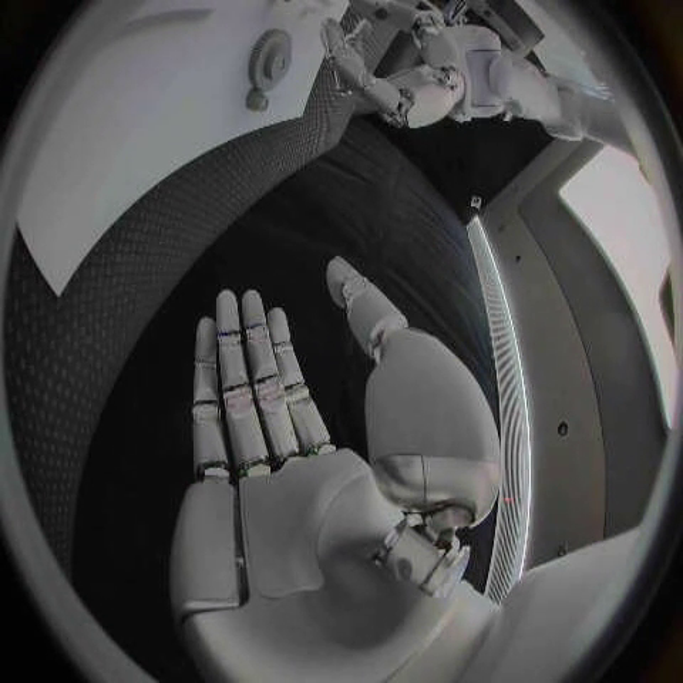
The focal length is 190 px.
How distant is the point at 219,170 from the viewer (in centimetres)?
17.8

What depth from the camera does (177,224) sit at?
158 millimetres

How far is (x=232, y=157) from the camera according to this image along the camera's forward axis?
0.608 feet

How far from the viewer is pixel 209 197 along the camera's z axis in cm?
19.1

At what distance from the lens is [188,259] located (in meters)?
0.216

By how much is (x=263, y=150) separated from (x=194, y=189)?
145mm

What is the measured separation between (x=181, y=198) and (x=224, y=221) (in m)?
0.121

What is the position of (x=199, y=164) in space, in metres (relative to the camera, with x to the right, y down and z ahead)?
(-0.145, -0.151, 0.141)

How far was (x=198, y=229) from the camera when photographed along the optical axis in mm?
206

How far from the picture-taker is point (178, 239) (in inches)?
6.85

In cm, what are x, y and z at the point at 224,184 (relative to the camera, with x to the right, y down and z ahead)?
(-15.4, -17.3, 20.4)

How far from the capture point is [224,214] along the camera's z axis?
247 mm

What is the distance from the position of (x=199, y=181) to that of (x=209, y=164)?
0.019m

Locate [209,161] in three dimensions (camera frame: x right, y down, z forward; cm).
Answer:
(-14.2, -16.2, 15.2)

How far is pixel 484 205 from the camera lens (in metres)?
2.286

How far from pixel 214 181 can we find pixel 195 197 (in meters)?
0.033
